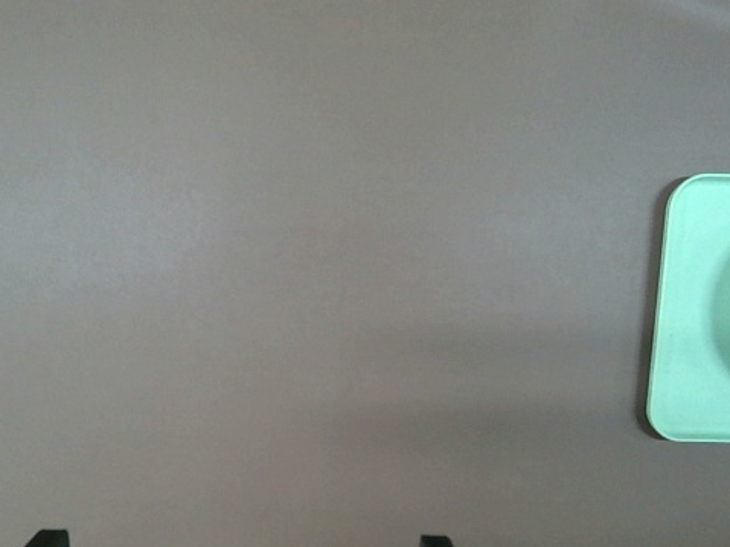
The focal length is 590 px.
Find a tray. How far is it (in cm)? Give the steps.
Position in the image: (706, 398)
Edges: (706, 174), (706, 441)
Size in pixels = 441 - 174 = 267 px
True size ~ 26.8 cm
Distance from the camera = focal length * true size / size in pixels = 590 * 26.8 / 267 = 59.2 cm
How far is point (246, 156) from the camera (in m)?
0.575
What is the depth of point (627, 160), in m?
0.577
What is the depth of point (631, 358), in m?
0.597
